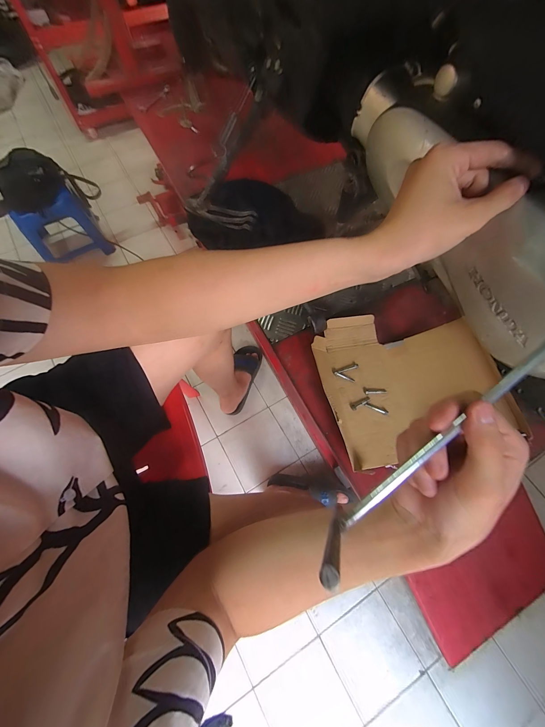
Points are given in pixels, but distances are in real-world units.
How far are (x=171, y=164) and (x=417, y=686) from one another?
144.4 cm

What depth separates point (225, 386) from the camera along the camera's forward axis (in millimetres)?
756

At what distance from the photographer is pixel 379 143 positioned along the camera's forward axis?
32.1 cm

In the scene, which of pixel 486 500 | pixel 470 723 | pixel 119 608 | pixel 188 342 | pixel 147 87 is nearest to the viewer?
pixel 486 500

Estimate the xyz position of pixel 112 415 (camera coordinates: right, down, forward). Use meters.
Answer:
(-0.292, 0.095, 0.510)

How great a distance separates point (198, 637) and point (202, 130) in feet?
3.344

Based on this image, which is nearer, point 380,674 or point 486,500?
point 486,500

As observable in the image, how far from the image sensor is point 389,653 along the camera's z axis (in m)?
0.726

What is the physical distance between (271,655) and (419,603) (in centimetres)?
40.5

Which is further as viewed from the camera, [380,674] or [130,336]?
[380,674]

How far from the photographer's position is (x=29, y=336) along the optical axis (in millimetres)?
204

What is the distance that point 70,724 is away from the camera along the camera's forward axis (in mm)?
159

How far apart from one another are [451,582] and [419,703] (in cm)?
31.3

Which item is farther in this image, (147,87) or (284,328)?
(147,87)

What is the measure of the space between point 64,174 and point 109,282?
1.126 metres

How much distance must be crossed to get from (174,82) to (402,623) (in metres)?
1.660

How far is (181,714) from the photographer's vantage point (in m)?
0.194

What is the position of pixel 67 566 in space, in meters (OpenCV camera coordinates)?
(-0.187, 0.185, 0.254)

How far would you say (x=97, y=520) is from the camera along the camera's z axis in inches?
11.81

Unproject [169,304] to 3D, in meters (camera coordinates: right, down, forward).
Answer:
(-0.095, -0.054, 0.257)

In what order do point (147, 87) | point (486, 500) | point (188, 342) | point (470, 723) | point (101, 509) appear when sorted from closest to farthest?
point (486, 500) → point (101, 509) → point (188, 342) → point (470, 723) → point (147, 87)

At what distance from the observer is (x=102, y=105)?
1338mm

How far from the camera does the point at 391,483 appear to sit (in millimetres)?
184
